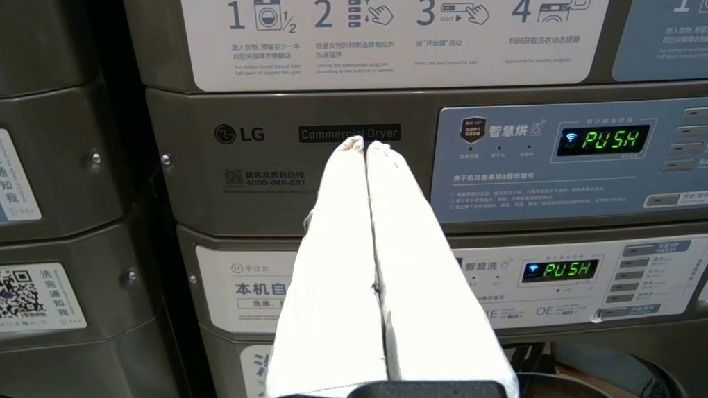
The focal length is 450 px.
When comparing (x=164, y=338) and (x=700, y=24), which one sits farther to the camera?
(x=164, y=338)

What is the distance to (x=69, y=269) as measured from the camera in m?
0.408

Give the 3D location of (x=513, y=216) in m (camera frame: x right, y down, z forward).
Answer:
(0.135, 0.015, 0.397)

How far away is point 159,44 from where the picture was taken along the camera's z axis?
1.013 ft

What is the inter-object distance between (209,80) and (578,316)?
0.417m

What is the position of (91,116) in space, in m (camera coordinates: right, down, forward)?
(-0.217, -0.068, 0.359)

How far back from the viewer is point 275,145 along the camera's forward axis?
348mm

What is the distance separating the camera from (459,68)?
0.324 m

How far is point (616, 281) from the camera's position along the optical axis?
453mm

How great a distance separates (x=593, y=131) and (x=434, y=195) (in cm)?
13.0

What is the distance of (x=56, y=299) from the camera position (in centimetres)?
42.3

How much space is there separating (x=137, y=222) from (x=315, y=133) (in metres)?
0.215

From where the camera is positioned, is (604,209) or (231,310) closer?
(604,209)

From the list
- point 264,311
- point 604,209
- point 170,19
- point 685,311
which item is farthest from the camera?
point 685,311

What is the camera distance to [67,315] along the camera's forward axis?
1.428 feet

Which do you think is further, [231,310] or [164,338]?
[164,338]

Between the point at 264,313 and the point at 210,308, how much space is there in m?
0.056

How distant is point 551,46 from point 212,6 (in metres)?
0.233

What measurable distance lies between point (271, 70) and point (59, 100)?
174 millimetres

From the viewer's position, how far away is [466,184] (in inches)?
14.78

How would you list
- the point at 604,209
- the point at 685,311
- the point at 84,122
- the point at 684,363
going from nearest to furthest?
the point at 84,122, the point at 604,209, the point at 685,311, the point at 684,363

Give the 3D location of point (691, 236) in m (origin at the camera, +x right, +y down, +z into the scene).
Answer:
(0.308, 0.034, 0.436)

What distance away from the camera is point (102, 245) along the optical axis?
41.3 centimetres
